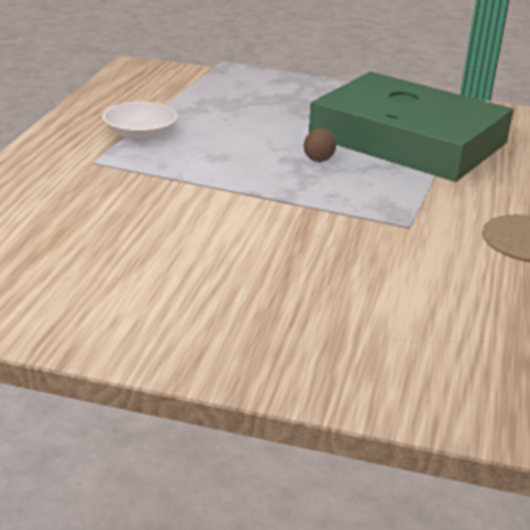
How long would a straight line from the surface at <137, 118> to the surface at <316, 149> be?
25.4 centimetres.

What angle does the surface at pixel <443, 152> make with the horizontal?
90°.

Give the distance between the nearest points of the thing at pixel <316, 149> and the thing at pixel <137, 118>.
16.6 centimetres.

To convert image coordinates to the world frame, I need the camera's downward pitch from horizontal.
31°.

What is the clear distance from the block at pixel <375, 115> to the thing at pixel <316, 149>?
3.4 centimetres.

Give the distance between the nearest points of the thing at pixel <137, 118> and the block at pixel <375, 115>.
16.7 centimetres.

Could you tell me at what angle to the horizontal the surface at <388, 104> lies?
4°.

